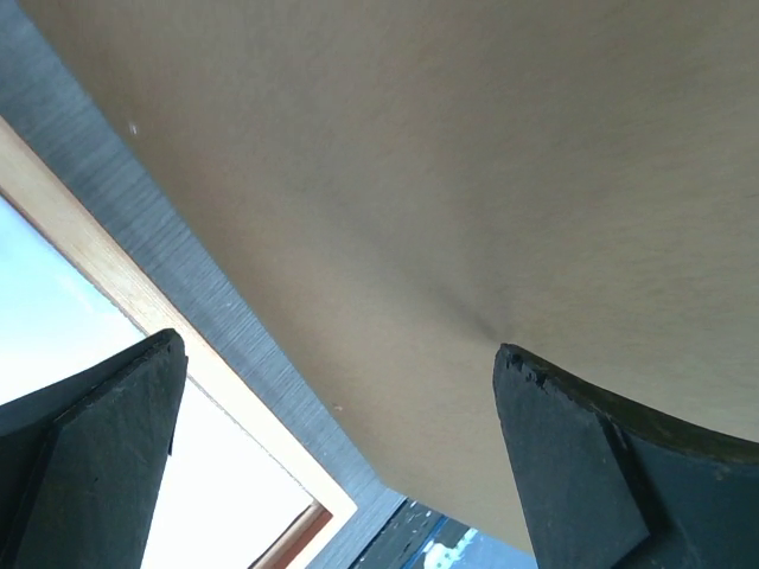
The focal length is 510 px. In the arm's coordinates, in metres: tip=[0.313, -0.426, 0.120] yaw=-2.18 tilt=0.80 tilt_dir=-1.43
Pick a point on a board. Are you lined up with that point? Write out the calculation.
Board: at (502, 154)
Spot straight below the gripper: (204, 262)
Gap right in the image ≈ 0.010 m
Gap up in the image ≈ 0.058 m
Image right, in the arm's axes = (cos(yaw), sin(yaw)) = (cos(-2.18), sin(-2.18)) = (-0.572, -0.820)
Image up, in the arm's axes = (-sin(yaw), cos(yaw)) = (0.820, -0.572)
Move = gap right × image right + gap up × image up = 0.010 × (-0.572, -0.820) + 0.058 × (0.820, -0.572) = (0.042, -0.041) m
Target = tip + move = (0.313, -0.426) + (0.042, -0.041) = (0.355, -0.467) m
Distance to move = √(0.042² + (-0.041)²) = 0.059 m
Lined up (within 0.02 m)? 0.059 ≥ 0.02, so no
